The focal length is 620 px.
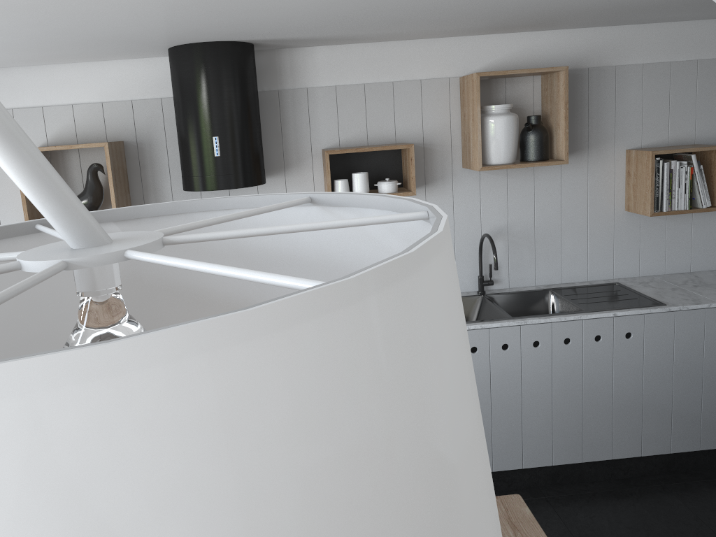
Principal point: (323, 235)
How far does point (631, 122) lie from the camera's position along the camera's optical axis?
11.2 ft

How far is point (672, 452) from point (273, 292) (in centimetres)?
333

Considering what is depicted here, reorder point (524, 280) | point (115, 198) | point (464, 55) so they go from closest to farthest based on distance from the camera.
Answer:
point (115, 198)
point (464, 55)
point (524, 280)

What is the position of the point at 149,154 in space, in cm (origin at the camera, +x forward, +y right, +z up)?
(328, -92, 43)

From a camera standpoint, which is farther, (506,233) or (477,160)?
(506,233)

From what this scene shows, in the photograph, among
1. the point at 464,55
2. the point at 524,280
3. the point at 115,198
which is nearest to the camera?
the point at 115,198

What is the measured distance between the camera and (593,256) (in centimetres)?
352

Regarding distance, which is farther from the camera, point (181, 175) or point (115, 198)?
point (181, 175)

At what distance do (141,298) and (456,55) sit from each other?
305 cm

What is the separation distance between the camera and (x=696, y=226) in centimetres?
353

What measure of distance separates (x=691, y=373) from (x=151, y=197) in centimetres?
290

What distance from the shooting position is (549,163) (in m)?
3.13

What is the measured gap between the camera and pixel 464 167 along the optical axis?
3348mm

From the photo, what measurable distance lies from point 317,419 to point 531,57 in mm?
3468

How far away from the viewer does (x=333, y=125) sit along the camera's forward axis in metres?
3.31

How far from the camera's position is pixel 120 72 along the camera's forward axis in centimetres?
321

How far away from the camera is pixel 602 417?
10.1 ft

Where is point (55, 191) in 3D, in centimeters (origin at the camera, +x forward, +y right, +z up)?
(32, -14, 2)

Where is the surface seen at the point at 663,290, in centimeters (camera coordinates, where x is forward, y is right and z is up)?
(327, 180, -29)

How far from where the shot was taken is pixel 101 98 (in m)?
3.22

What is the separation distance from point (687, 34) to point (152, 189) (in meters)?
3.01

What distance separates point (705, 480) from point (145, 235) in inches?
142

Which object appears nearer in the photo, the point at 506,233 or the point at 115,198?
the point at 115,198
